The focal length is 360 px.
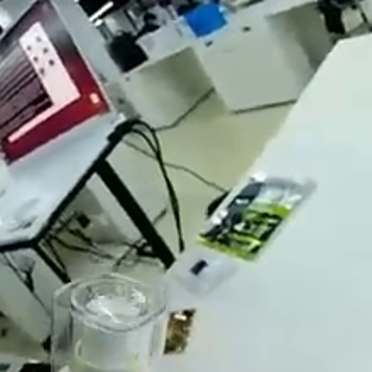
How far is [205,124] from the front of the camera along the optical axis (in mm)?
3364

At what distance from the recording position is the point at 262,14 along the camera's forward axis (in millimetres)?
2579

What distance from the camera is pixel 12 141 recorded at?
0.66m

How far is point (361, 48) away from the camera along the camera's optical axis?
2.807ft

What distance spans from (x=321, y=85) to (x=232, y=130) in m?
2.12

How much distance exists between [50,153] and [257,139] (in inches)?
83.11

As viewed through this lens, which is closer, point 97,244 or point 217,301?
point 217,301

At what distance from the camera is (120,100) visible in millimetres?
4218

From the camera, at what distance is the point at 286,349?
0.29 m

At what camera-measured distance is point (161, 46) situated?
335.0 centimetres

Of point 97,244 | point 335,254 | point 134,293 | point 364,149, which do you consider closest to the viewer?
point 134,293

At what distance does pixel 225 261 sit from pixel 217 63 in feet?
8.85

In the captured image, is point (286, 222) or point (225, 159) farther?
point (225, 159)

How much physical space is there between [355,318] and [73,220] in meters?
2.10

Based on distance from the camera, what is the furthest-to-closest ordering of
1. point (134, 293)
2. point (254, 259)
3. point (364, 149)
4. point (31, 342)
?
point (31, 342)
point (364, 149)
point (254, 259)
point (134, 293)

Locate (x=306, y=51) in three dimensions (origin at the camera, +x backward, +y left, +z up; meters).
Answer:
(-2.824, -1.084, 1.160)

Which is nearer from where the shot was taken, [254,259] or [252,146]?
[254,259]

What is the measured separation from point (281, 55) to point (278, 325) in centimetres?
256.5

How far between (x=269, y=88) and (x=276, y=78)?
0.389ft

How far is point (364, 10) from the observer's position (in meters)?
3.08

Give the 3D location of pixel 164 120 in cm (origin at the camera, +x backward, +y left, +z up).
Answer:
(-379.1, 20.8, 69.6)

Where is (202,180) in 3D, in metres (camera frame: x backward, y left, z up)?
(-2.437, -0.110, 0.041)

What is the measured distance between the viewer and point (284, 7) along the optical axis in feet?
7.75
